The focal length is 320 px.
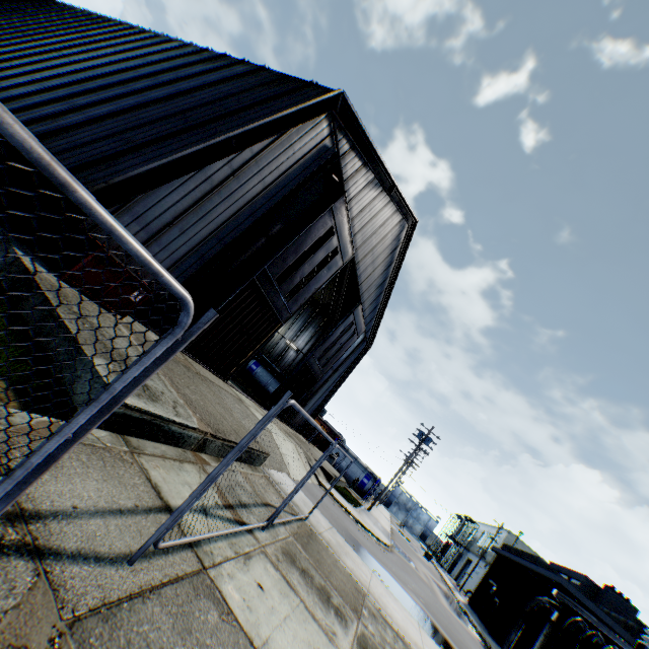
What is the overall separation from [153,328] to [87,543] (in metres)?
10.5

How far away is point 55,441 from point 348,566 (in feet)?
32.4

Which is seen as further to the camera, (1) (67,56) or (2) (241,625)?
(1) (67,56)

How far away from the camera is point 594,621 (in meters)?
4.73

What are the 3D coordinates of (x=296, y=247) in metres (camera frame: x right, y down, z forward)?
(-1.33, -3.64, 15.43)

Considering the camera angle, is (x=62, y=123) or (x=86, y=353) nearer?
(x=86, y=353)

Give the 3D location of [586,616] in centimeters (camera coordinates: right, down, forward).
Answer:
(389, 432, 481)

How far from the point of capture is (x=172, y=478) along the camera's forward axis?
523 centimetres

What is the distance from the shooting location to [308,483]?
16969 mm

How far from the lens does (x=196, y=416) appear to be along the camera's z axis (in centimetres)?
718

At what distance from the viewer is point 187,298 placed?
183 cm

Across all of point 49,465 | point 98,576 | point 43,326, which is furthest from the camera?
point 43,326

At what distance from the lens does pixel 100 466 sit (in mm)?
4000

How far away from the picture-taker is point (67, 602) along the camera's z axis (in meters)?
2.39

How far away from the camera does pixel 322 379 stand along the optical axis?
28.3 metres

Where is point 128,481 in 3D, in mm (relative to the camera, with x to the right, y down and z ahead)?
(-2546, 2033, 4211)

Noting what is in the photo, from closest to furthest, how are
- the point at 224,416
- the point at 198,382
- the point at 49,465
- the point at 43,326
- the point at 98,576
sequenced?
the point at 49,465, the point at 98,576, the point at 43,326, the point at 224,416, the point at 198,382

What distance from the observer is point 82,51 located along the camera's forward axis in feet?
51.6

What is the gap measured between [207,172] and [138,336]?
217 inches

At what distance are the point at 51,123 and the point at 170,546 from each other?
13792 mm

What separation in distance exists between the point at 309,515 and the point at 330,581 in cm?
348

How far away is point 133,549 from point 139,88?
1528 centimetres
